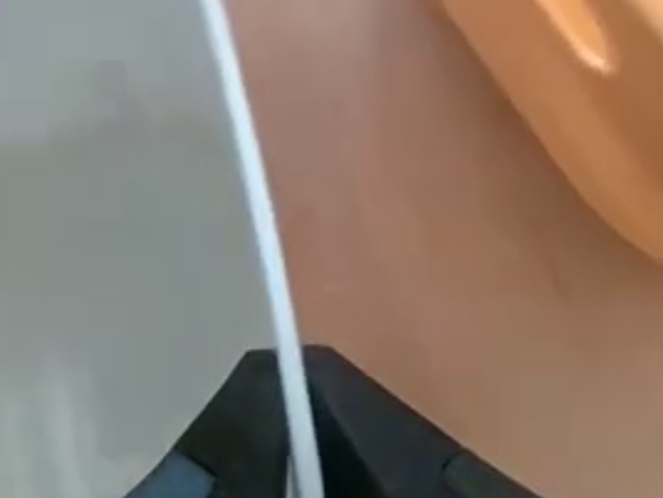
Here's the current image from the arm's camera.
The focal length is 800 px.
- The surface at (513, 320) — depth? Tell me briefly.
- About 15.2 cm.
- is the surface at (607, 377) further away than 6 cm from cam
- yes
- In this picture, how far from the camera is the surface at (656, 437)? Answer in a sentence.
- It's roughly 14.6 cm from the lens.
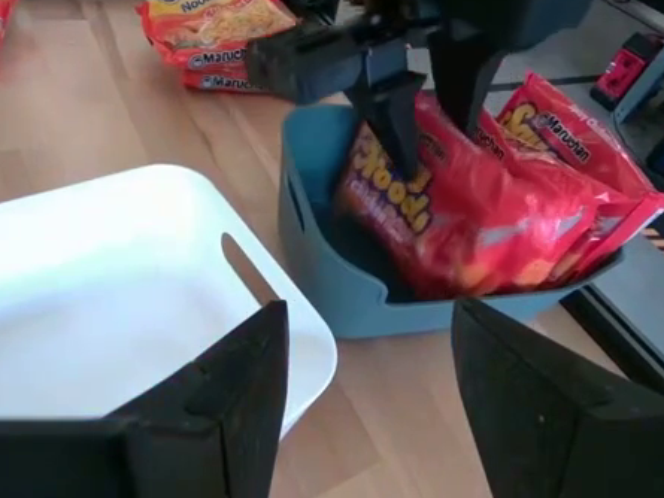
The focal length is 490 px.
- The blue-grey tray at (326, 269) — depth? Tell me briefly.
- About 24.7 cm.
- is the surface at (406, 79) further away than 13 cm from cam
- yes
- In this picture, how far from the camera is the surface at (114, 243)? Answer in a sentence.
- It's roughly 25.1 cm from the lens.
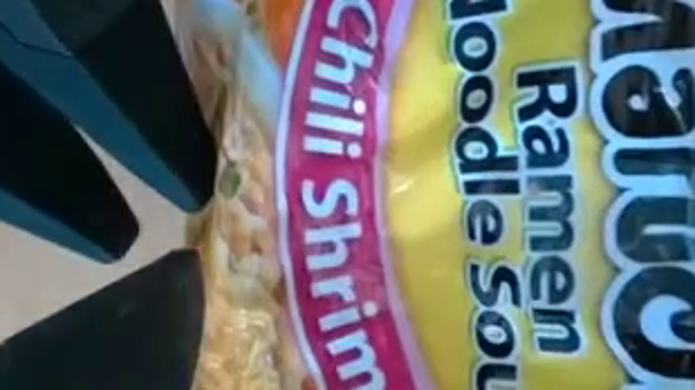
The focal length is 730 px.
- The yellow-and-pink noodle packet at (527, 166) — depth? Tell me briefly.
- About 8.9 cm.
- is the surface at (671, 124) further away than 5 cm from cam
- yes
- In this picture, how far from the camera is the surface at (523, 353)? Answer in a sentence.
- It's roughly 9.2 cm from the lens.
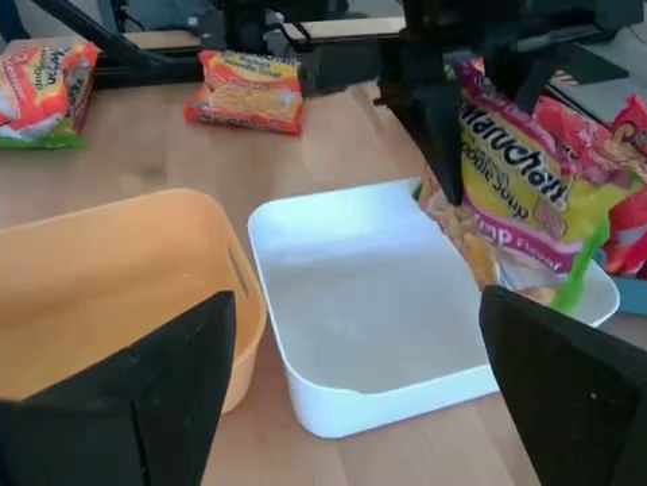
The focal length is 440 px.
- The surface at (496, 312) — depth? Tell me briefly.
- About 10.0 cm.
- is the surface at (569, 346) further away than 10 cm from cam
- no
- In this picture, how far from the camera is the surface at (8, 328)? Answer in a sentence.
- It's roughly 30.2 cm from the lens.
